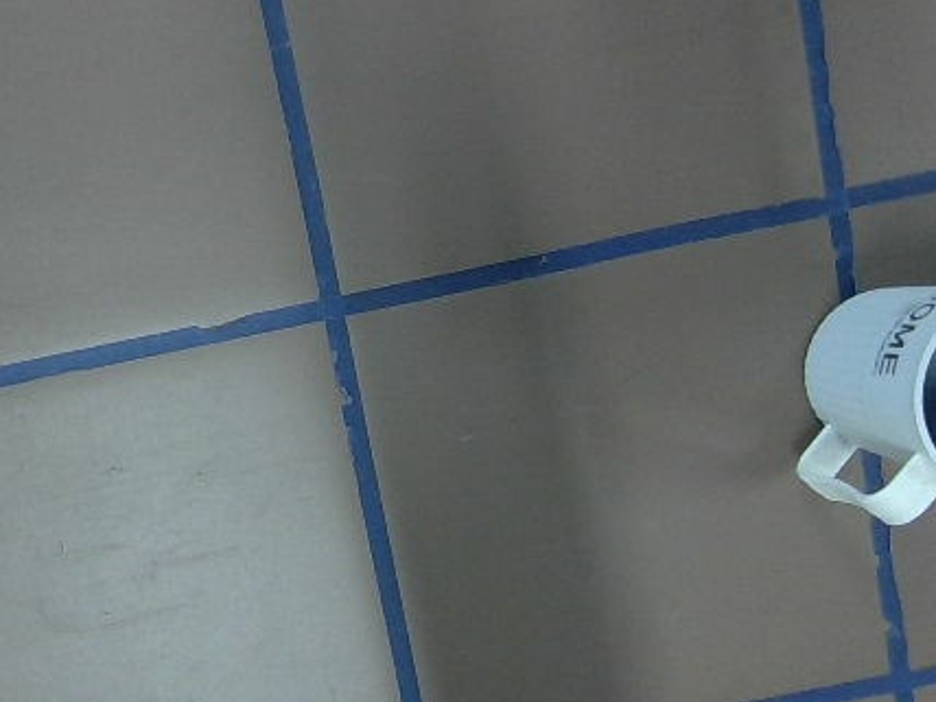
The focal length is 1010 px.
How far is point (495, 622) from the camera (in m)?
0.496
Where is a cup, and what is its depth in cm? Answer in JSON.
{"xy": [910, 366], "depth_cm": 39.2}
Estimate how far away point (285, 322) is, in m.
0.477
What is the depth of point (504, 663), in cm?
49.9
